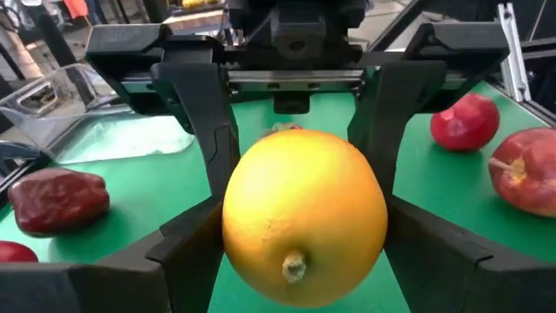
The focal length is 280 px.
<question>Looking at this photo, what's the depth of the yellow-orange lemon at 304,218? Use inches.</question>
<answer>3.0 in.</answer>
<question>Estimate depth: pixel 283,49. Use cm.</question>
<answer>12.2 cm.</answer>
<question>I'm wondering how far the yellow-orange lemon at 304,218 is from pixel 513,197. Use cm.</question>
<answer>25.7 cm.</answer>
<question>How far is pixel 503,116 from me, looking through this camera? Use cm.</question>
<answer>37.7 cm.</answer>
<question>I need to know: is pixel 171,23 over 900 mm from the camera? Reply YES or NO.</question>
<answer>YES.</answer>
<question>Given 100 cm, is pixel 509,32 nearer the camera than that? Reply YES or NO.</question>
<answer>YES.</answer>
